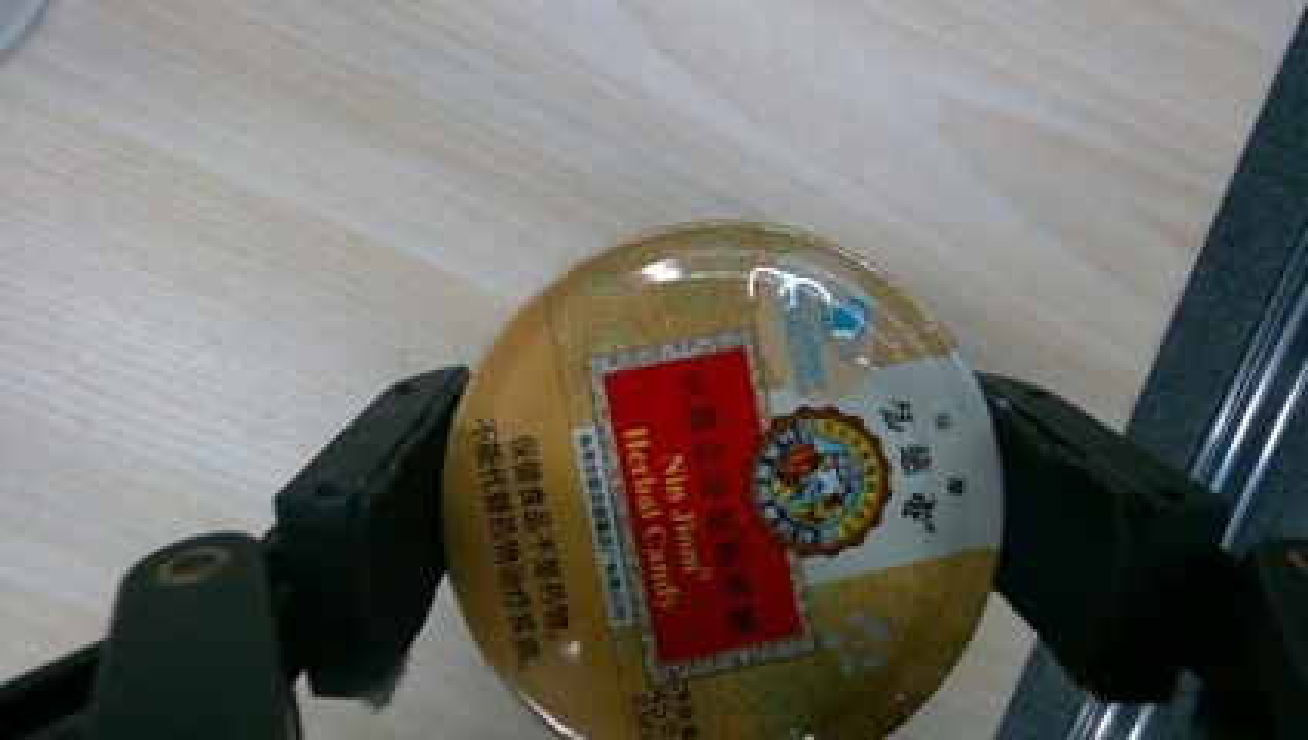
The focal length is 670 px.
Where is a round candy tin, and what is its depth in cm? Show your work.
Pixel: (723, 497)
Edge pixels: (444, 484), (997, 476)
Apparent span = √((997 − 444)² + (484 − 476)²) = 553 px
Physical span ≈ 6.0 cm
Distance from the camera = focal length × physical span / apparent span = 670 × 6.0 / 553 = 7.3 cm
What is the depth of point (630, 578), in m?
0.070
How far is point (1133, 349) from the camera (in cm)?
13.0
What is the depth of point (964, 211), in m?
0.127
